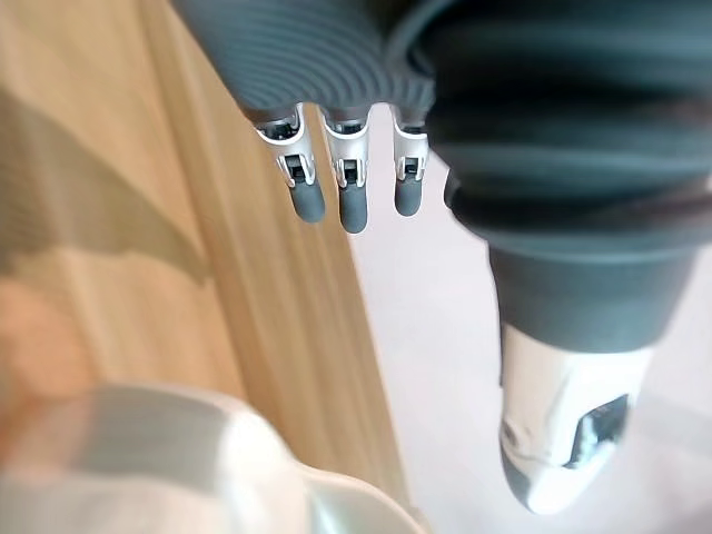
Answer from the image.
(1) Can you tell how far pixel (132,277) is from the camera?
Solution: 7.8 cm
(2) What depth does the camera see pixel (187,455) at?
Solution: 6.6 cm
(3) Camera-to-pixel (70,174) range?
Solution: 7.1 cm
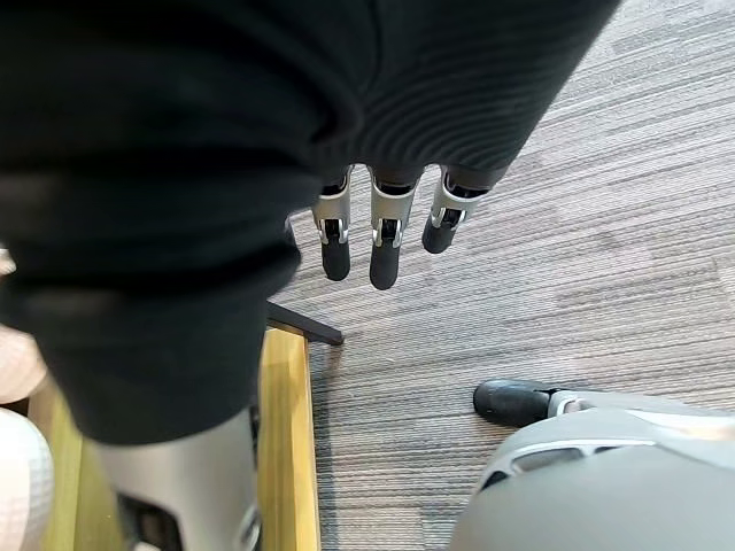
(4) Can you tell how far pixel (405,524) is from the camera?
Solution: 50.8 cm
(5) What depth does the camera see pixel (353,529) at?
Solution: 53.2 cm
(6) Camera-to-pixel (391,378) range?
Solution: 56.7 cm
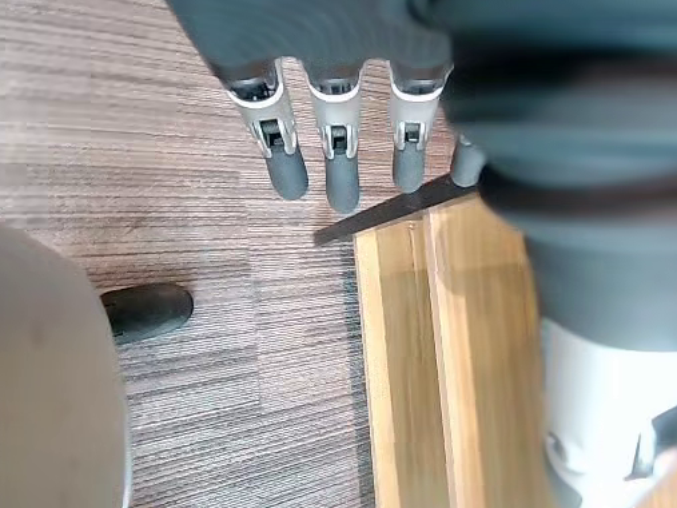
(7) Can you tell how far pixel (206,254) is from the camera?
Solution: 54.8 cm
(8) What depth does the camera see pixel (642,471) at?
Solution: 7.6 cm
(9) Camera-to-pixel (135,407) range?
Solution: 50.4 cm
